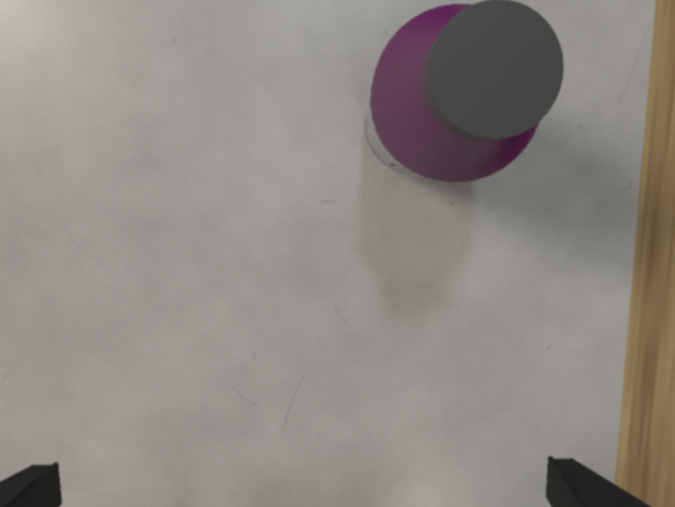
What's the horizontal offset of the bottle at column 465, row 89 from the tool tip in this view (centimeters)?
right by 3.6 cm
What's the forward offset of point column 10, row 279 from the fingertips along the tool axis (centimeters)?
16.6 cm
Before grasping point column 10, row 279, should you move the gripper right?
nope
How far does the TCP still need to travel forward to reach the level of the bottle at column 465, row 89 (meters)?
0.012 m
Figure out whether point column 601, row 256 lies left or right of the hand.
right
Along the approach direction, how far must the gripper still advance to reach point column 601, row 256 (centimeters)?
16.5 cm
